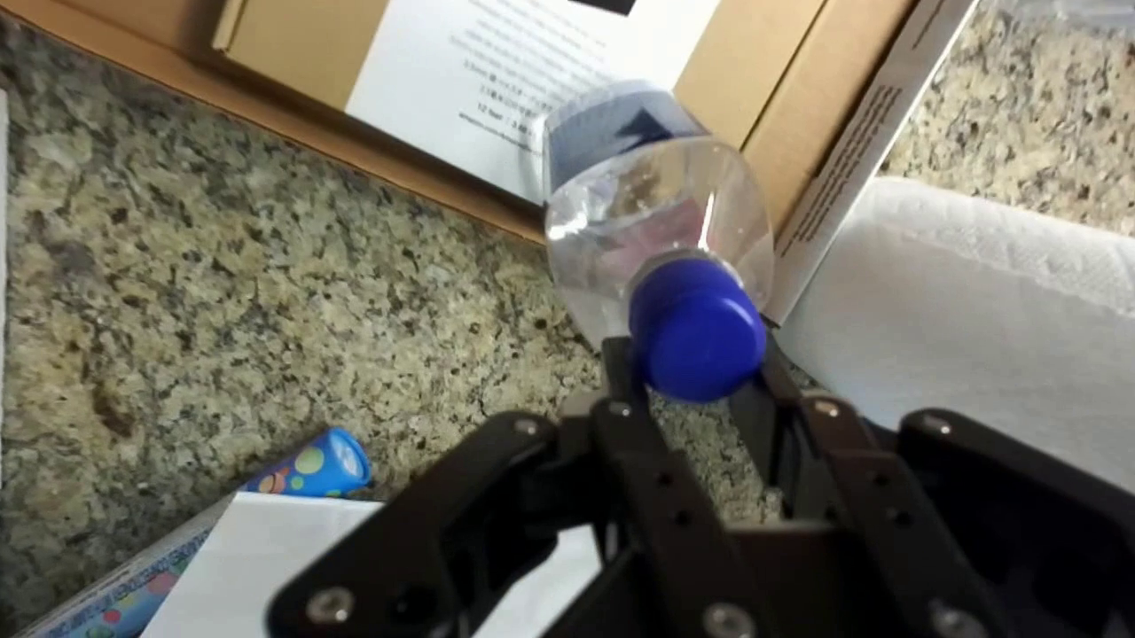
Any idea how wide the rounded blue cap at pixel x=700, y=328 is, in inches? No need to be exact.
approx. 1 inch

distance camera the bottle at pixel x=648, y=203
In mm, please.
approx. 184 millimeters

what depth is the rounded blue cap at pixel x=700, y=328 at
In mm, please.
approx. 145 millimeters

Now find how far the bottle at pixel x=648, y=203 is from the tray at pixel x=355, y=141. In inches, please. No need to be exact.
approx. 6 inches

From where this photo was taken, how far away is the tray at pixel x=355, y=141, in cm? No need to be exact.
approx. 29 centimeters

